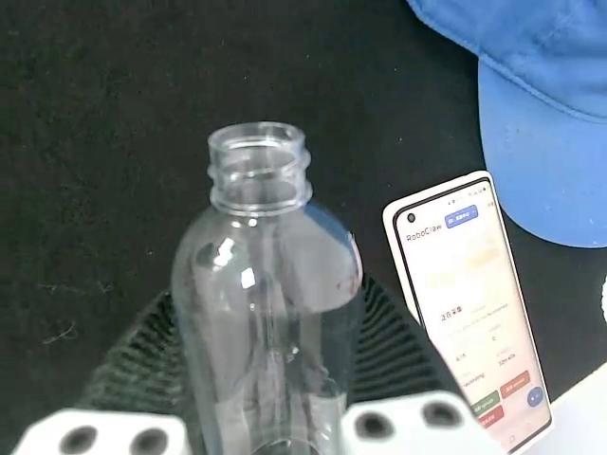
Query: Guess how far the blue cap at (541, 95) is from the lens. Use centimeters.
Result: 24.9 cm
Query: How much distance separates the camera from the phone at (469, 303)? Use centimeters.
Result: 23.5 cm
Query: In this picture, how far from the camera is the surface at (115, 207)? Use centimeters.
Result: 17.5 cm
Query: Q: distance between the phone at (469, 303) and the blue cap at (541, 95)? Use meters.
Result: 0.128 m
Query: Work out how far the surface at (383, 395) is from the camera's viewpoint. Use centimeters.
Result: 8.8 cm
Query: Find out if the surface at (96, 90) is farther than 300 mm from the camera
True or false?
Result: false
